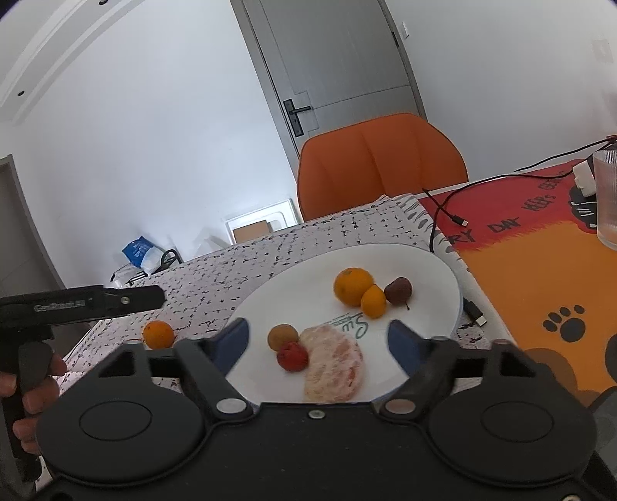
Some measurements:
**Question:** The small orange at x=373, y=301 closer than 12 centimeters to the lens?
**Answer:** no

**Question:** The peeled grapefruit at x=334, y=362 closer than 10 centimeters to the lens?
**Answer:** no

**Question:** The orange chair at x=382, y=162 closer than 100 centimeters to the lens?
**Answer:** yes

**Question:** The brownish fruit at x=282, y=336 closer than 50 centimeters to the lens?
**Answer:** yes

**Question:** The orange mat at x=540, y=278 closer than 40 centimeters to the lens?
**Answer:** yes

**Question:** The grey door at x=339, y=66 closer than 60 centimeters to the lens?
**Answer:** no

